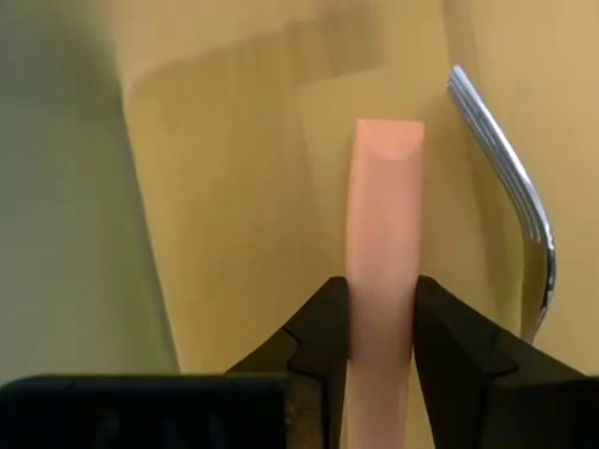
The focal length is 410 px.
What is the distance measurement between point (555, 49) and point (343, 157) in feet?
0.203

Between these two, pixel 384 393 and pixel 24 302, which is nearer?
pixel 384 393

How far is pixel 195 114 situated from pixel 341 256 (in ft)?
0.196

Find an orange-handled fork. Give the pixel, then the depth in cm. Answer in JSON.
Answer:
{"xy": [382, 198], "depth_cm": 10.0}

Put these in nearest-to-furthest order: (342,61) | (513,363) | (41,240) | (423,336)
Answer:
(513,363)
(423,336)
(342,61)
(41,240)

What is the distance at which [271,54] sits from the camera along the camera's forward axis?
4.54 inches

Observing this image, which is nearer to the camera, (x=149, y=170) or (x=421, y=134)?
(x=421, y=134)

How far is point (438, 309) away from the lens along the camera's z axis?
8.2 cm

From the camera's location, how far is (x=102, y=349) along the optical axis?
0.445 feet

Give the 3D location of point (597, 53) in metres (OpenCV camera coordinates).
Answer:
(0.076, -0.044, 0.096)

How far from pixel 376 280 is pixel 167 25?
0.095 m

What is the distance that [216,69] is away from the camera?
119mm

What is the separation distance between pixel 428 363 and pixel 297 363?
0.123 ft

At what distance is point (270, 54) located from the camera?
115 mm

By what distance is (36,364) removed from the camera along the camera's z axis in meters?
0.142

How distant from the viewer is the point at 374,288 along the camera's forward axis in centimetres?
10.0

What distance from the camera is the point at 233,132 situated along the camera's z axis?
4.72 inches

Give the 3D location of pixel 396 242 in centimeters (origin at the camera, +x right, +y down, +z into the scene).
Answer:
(2.4, 0.5, 9.9)
